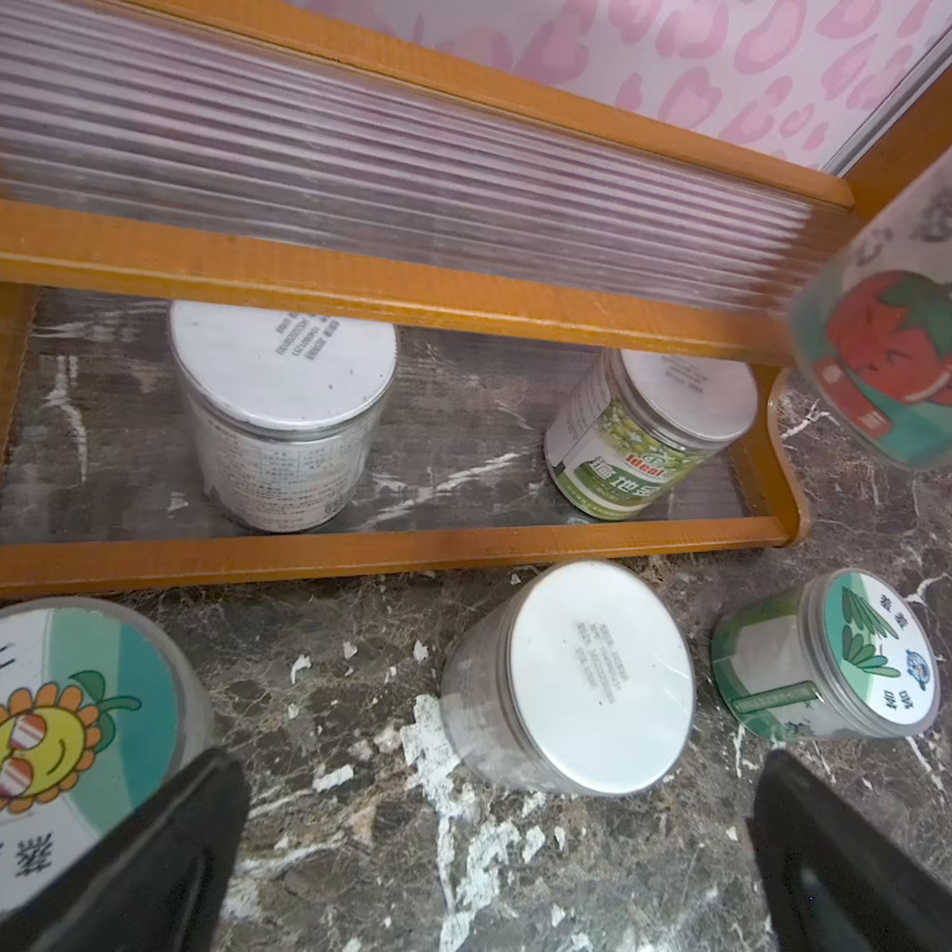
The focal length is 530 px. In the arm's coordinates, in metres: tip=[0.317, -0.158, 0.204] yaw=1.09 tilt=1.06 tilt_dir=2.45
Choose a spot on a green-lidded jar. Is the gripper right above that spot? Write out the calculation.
Green-lidded jar: pixel (821, 656)
Where the gripper would land: (356, 805)
Offset right in the image ≈ 0.223 m
Offset up in the image ≈ 0.062 m
Image right, in the arm's axes = (cos(yaw), sin(yaw)) = (cos(1.09), sin(1.09)) = (0.462, 0.887)
Image up, in the arm's axes = (-sin(yaw), cos(yaw)) = (-0.887, 0.462)
Move = offset right * image right + offset up * image up = 0.223 * (0.462, 0.887) + 0.062 * (-0.887, 0.462) = (0.048, 0.226) m
Target = tip + move = (0.317, -0.158) + (0.048, 0.226) = (0.365, 0.068) m
Length of the move = sqrt(0.048^2 + 0.226^2) = 0.231 m
Lined up (within 0.02 m)? 0.231 >= 0.02, so no
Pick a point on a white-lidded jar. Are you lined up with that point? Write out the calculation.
White-lidded jar: pixel (567, 676)
Where the gripper would land: (356, 805)
Offset right in the image ≈ 0.062 m
Offset up in the image ≈ 0.038 m
Image right, in the arm's axes = (cos(yaw), sin(yaw)) = (cos(1.09), sin(1.09)) = (0.462, 0.887)
Image up, in the arm's axes = (-sin(yaw), cos(yaw)) = (-0.887, 0.462)
Move = offset right * image right + offset up * image up = 0.062 * (0.462, 0.887) + 0.038 * (-0.887, 0.462) = (-0.005, 0.073) m
Target = tip + move = (0.317, -0.158) + (-0.005, 0.073) = (0.312, -0.085) m
Length of the move = sqrt((-0.005)^2 + 0.073^2) = 0.073 m
Lined up (within 0.02 m)? 0.073 >= 0.02, so no
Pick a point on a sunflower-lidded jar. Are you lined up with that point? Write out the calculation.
Sunflower-lidded jar: pixel (22, 738)
Where the gripper would land: (356, 805)
Offset right in the image ≈ -0.108 m
Offset up in the image ≈ 0.012 m
Image right, in the arm's axes = (cos(yaw), sin(yaw)) = (cos(1.09), sin(1.09)) = (0.462, 0.887)
Image up, in the arm's axes = (-sin(yaw), cos(yaw)) = (-0.887, 0.462)
Move = offset right * image right + offset up * image up = -0.108 * (0.462, 0.887) + 0.012 * (-0.887, 0.462) = (-0.061, -0.090) m
Target = tip + move = (0.317, -0.158) + (-0.061, -0.090) = (0.256, -0.248) m
Length of the move = sqrt((-0.061)^2 + (-0.090)^2) = 0.109 m
Lined up (within 0.02 m)? 0.109 >= 0.02, so no
